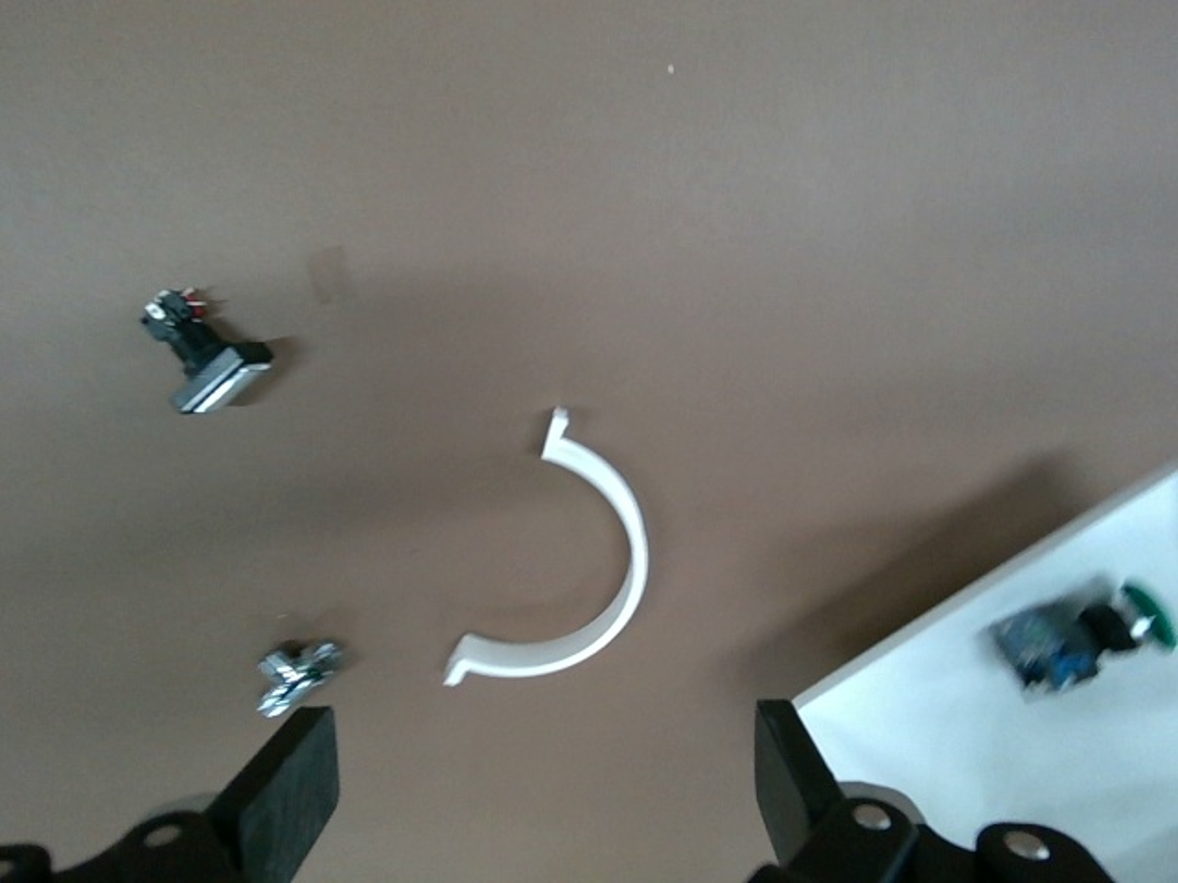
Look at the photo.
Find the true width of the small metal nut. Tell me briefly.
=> roughly 0.035 m
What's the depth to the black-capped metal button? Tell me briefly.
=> Looks like 0.396 m.
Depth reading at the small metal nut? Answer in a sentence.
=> The small metal nut sits about 0.466 m away.
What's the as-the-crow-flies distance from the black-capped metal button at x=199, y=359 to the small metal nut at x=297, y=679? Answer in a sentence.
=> That's roughly 0.215 m.
